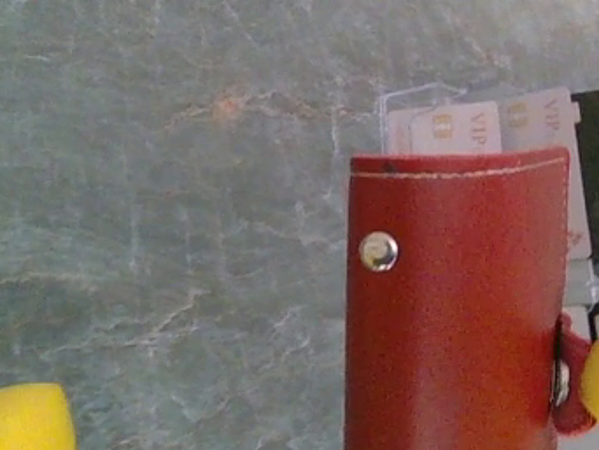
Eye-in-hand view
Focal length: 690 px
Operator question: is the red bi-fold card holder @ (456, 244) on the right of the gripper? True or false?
true
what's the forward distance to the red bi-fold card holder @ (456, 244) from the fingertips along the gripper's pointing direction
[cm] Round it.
3 centimeters
